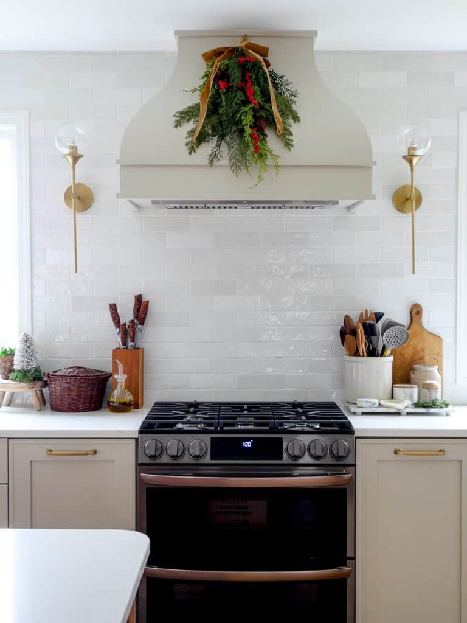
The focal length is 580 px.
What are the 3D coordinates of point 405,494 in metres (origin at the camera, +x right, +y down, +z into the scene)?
(0.75, 0.80, 2.52)

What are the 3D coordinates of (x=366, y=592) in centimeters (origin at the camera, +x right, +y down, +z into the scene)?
(58, 122, 250)

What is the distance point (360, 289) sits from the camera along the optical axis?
3119 mm

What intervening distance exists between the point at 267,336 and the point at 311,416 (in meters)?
0.58

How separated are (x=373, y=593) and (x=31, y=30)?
3.04 meters

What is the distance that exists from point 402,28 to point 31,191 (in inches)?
80.5

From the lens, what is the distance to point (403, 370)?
10.2 ft

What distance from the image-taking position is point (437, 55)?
3.08 m

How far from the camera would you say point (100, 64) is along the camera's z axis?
306cm

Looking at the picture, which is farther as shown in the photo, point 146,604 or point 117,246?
point 117,246

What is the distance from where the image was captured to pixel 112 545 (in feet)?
4.53

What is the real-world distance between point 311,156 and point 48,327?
1650mm

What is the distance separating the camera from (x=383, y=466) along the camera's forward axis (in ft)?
8.27

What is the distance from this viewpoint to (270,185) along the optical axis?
2572mm

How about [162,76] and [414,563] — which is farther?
[162,76]

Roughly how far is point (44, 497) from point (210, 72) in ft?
6.57

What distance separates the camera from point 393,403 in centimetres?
287

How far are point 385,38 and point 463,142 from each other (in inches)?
27.3

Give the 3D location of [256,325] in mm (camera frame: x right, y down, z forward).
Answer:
(126, 77, 3119)

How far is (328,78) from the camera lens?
10.1ft

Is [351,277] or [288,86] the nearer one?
[288,86]
